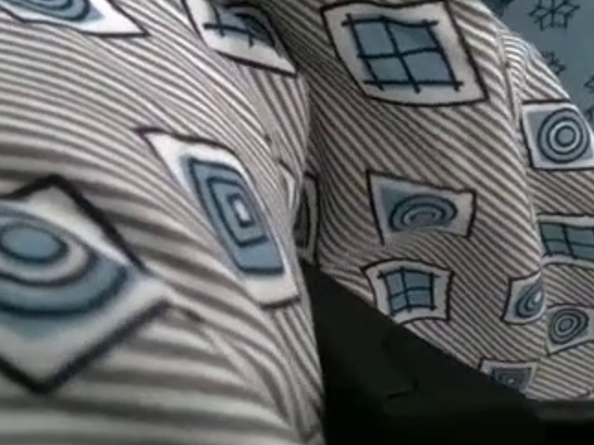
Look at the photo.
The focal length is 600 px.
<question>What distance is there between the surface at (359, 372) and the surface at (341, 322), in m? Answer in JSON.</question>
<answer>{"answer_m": 0.01}</answer>
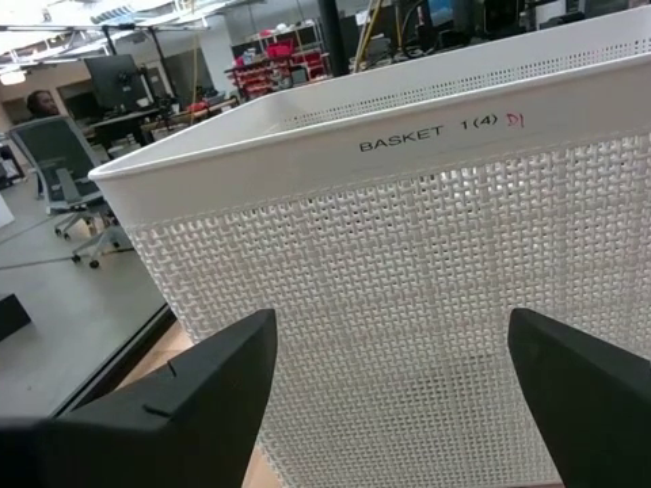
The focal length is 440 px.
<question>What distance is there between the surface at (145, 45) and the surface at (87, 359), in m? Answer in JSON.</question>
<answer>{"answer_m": 4.20}</answer>
